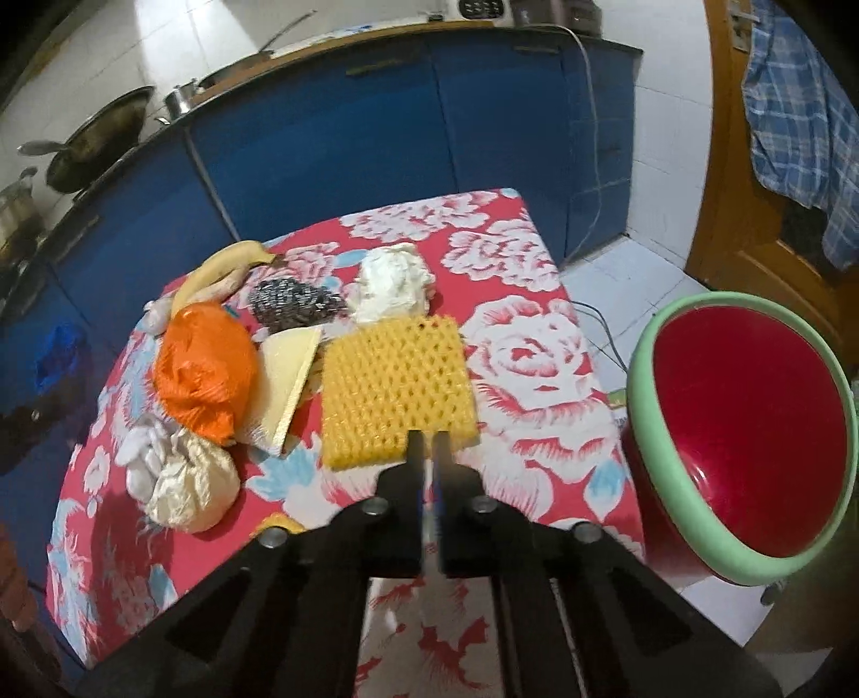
Input: Assuming grippers parked at each side edge of the image and the closer one picks things up, will the right gripper pick up the cream bag located at (188, 489)?
Options: yes | no
Output: no
Input: To push the cream bag located at (188, 489) off the farther of the photo's left and right edges, which side of it do I poke, left or right?
Options: left | right
Output: left
